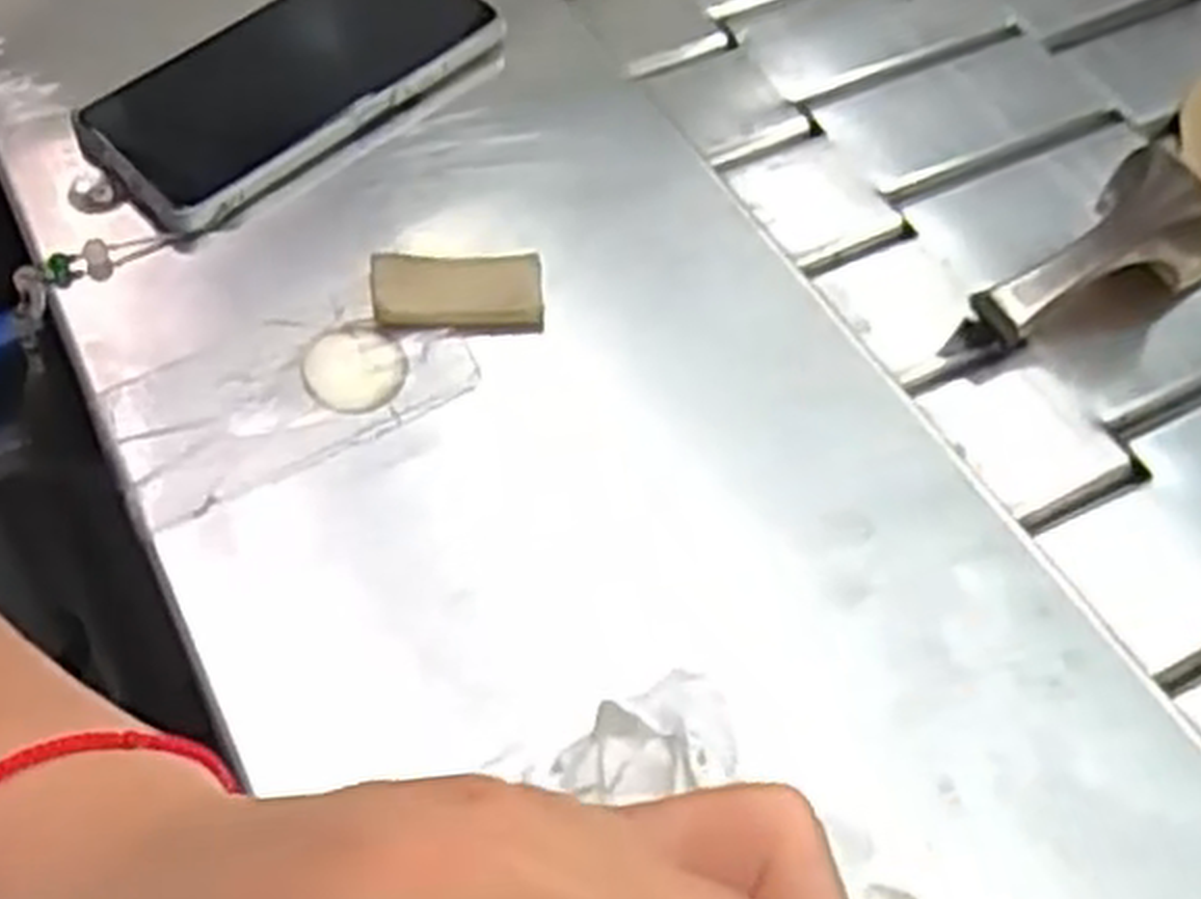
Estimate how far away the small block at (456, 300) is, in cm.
46.2
